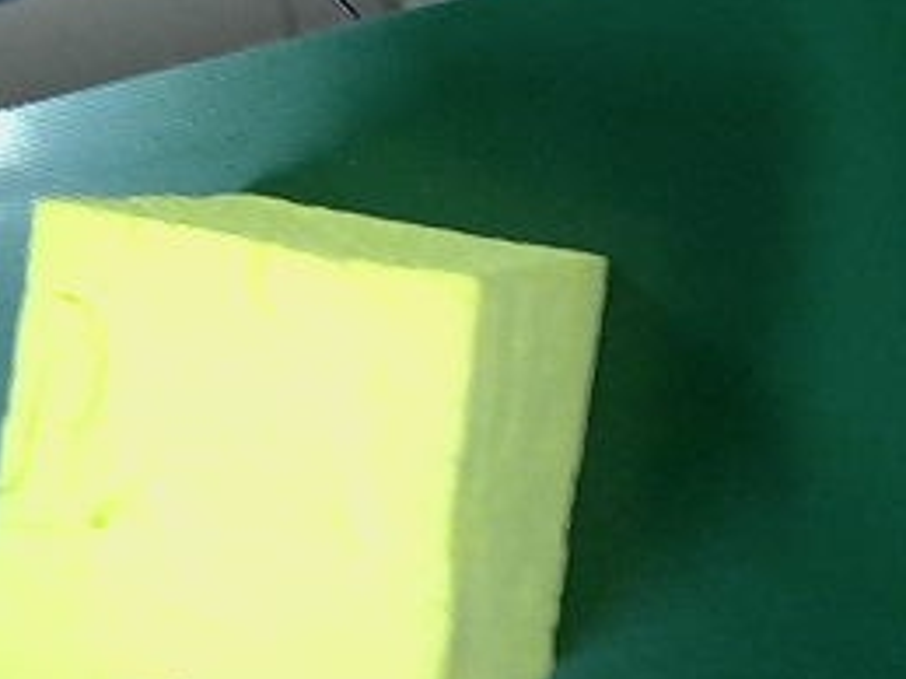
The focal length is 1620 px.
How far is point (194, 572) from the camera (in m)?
0.189
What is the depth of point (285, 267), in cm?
18.6
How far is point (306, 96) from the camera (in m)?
0.250
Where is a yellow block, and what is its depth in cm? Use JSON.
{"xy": [288, 467], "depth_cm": 18.6}
